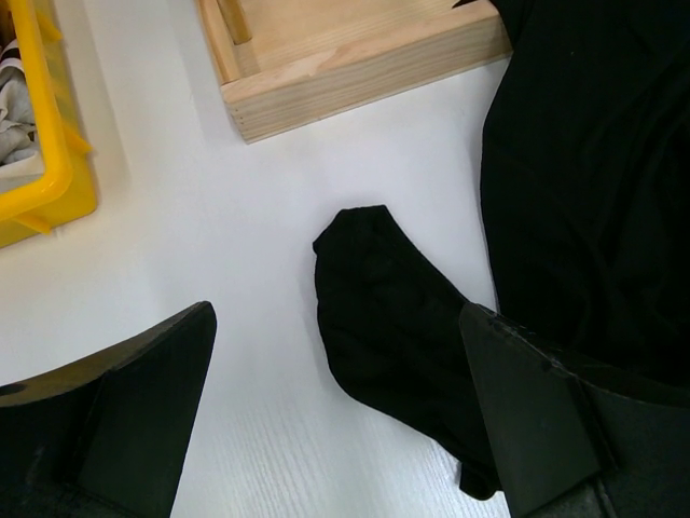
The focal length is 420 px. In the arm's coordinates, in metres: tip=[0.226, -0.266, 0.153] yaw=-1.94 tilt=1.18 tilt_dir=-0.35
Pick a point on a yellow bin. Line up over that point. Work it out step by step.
Yellow bin: pixel (60, 196)
Where the gripper would land: (353, 354)
Error right in the picture ≈ -0.207 m
Error up in the picture ≈ 0.106 m
Picture right, in the arm's axes = (cos(yaw), sin(yaw)) = (cos(-1.94), sin(-1.94)) = (-0.361, -0.933)
Picture up, in the arm's axes = (-sin(yaw), cos(yaw)) = (0.933, -0.361)
Move = error right × picture right + error up × picture up = -0.207 × (-0.361, -0.933) + 0.106 × (0.933, -0.361) = (0.174, 0.155) m
New position = tip + move = (0.226, -0.266) + (0.174, 0.155) = (0.400, -0.111) m
Length of the move = √(0.174² + 0.155²) = 0.233 m
Lined up before moving (within 0.02 m)? 0.233 ≥ 0.02, so no
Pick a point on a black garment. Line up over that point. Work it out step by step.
Black garment: pixel (389, 310)
Where the gripper would land: (353, 354)
Error right in the picture ≈ 0.024 m
Error up in the picture ≈ 0.030 m
Picture right, in the arm's axes = (cos(yaw), sin(yaw)) = (cos(-1.94), sin(-1.94)) = (-0.361, -0.933)
Picture up, in the arm's axes = (-sin(yaw), cos(yaw)) = (0.933, -0.361)
Move = error right × picture right + error up × picture up = 0.024 × (-0.361, -0.933) + 0.030 × (0.933, -0.361) = (0.019, -0.033) m
New position = tip + move = (0.226, -0.266) + (0.019, -0.033) = (0.245, -0.299) m
Length of the move = √(0.019² + (-0.033)²) = 0.038 m
Lined up before moving (within 0.02 m)? 0.038 ≥ 0.02, so no
